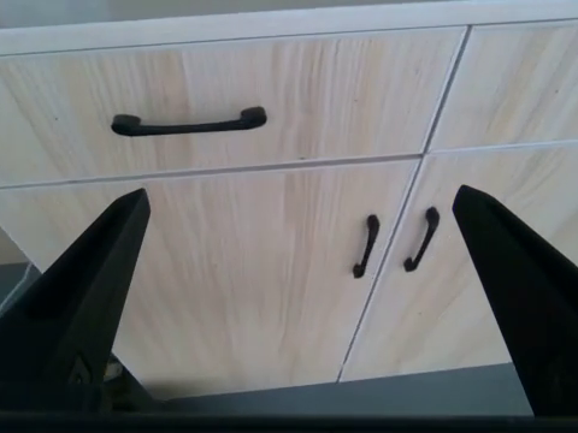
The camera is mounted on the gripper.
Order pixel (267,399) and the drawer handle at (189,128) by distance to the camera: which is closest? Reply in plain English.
The drawer handle at (189,128) is closer.
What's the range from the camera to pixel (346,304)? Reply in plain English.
It's roughly 68.0 centimetres from the lens.
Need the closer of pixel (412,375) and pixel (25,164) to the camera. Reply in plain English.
Pixel (25,164) sits closer.
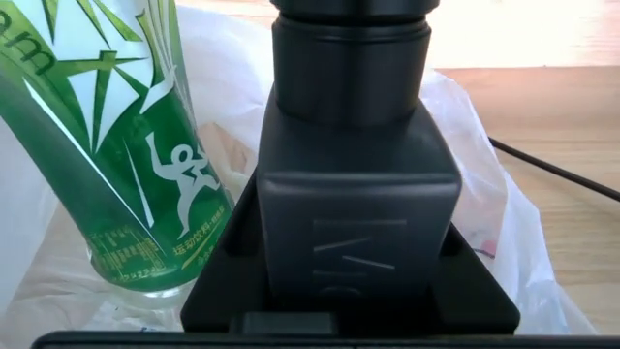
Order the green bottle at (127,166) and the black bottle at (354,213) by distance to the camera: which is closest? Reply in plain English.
The black bottle is closer.
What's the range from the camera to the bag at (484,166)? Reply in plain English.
It's roughly 15.2 centimetres from the lens.
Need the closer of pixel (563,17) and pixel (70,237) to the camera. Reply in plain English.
Pixel (70,237) sits closer.
